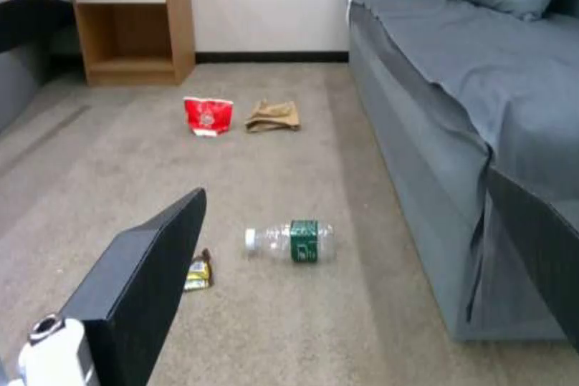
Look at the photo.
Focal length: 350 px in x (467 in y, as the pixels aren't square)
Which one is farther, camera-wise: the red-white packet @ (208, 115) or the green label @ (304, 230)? red-white packet
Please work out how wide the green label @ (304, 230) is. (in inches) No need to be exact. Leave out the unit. 2
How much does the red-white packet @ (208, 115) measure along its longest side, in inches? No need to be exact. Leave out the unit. 6
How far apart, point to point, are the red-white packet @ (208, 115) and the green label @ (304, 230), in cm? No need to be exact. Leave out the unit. 63
